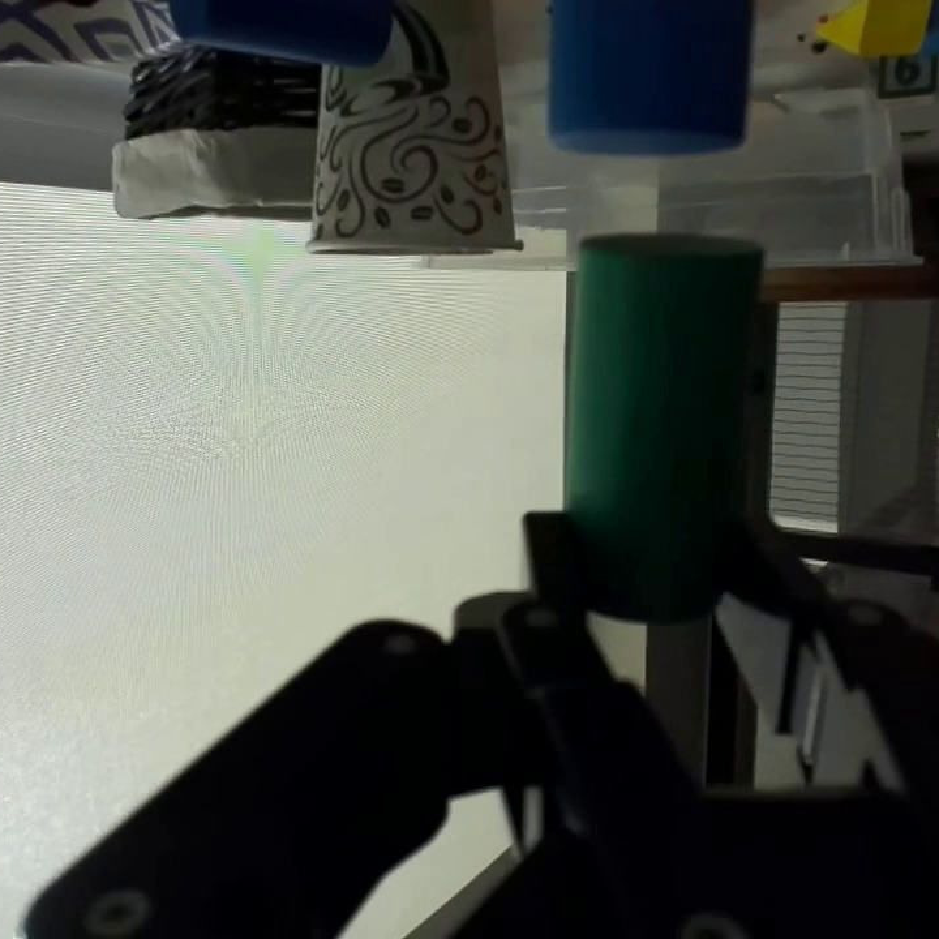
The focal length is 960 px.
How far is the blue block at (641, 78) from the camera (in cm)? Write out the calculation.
Actual span ~ 2.9 cm
Edges: (549, 78), (749, 78)
Span in the image = 749 - 549 = 200 px
Depth = focal length * actual span / span in the image = 960 * 2.9 / 200 = 13.9 cm
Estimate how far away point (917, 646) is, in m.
0.121
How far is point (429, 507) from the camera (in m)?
1.018
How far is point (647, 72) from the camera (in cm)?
13.1
